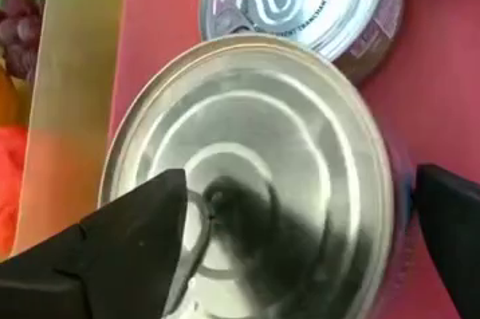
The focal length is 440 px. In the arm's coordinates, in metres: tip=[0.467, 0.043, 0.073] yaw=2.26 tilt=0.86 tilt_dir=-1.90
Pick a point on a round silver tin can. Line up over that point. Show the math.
Round silver tin can: at (255, 168)
Going straight down, the gripper lands at: (298, 180)
Gap right in the picture ~ -0.010 m
Gap up in the picture ~ 0.004 m
Picture right, in the arm's axes = (cos(yaw), sin(yaw)) = (cos(2.26), sin(2.26)) = (-0.636, 0.772)
Picture up, in the arm's axes = (-sin(yaw), cos(yaw)) = (-0.772, -0.636)
Move = gap right * picture right + gap up * picture up = -0.010 * (-0.636, 0.772) + 0.004 * (-0.772, -0.636) = (0.003, -0.010) m
Goal = tip + move = (0.467, 0.043) + (0.003, -0.010) = (0.470, 0.033) m
Length of the move = sqrt(0.003**2 + (-0.010)**2) = 0.010 m
Lined up to begin with (within 0.02 m)? 0.010 < 0.02, so yes
